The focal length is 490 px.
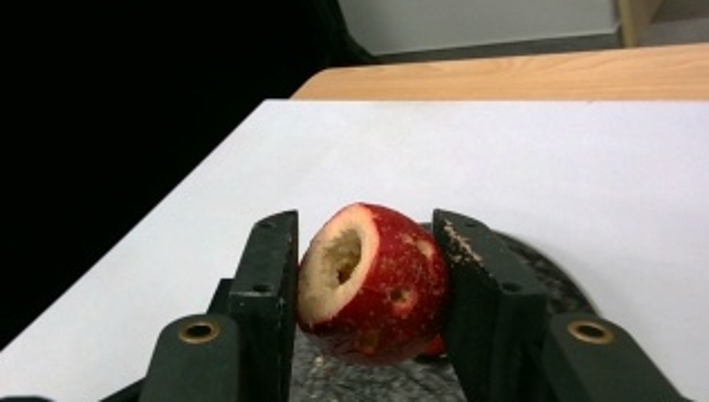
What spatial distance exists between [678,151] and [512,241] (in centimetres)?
11.6

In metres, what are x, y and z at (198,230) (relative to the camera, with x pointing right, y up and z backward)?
(-0.155, -0.029, -0.476)

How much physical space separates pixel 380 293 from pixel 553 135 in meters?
0.302

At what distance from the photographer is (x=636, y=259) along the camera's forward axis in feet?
0.841

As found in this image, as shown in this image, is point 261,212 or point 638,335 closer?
point 638,335

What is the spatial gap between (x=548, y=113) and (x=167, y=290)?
13.64 inches

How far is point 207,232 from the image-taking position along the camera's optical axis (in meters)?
0.466

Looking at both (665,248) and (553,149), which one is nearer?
(665,248)

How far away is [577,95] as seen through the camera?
15.43 inches

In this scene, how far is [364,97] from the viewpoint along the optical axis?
542mm

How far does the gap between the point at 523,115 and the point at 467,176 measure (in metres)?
0.069

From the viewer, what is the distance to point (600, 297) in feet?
0.820

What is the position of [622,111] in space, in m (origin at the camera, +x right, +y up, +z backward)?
(0.177, 0.060, -0.335)

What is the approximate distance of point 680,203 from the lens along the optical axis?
26.8 cm

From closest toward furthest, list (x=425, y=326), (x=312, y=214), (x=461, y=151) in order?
(x=425, y=326), (x=461, y=151), (x=312, y=214)

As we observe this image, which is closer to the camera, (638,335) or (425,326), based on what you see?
(425,326)

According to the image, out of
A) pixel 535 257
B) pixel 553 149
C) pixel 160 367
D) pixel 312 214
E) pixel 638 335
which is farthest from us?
pixel 312 214

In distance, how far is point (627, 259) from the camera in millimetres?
258

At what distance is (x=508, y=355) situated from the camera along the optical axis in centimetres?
7.5

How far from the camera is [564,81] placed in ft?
1.350

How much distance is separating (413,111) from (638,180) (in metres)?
0.210

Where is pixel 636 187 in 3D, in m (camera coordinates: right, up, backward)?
(0.160, 0.008, -0.287)

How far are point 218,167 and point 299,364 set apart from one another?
1.097 feet
